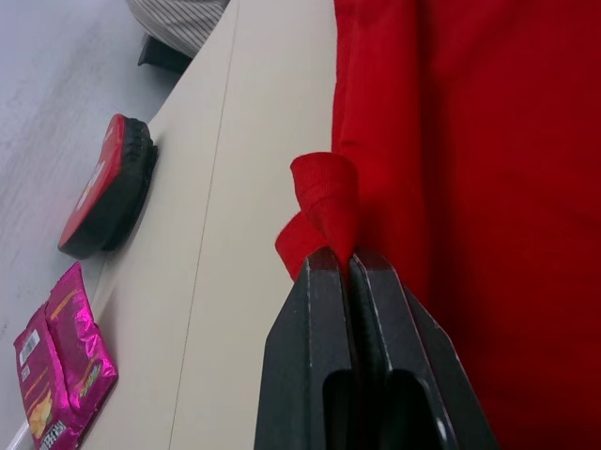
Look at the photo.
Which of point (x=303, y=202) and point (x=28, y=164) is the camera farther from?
Point (x=28, y=164).

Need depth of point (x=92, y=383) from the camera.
About 35.9 cm.

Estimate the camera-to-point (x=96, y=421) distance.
About 36.2 cm.

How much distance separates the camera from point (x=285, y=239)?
About 12.3 cm.

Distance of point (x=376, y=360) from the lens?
About 6.2 cm.

